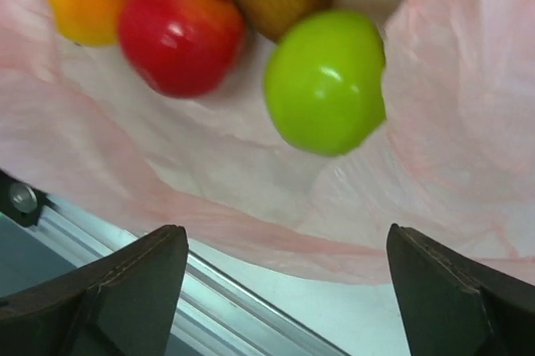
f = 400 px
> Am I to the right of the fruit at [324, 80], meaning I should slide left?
No
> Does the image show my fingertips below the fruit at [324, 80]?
Yes
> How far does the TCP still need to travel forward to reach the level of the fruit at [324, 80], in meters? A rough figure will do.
0.08 meters
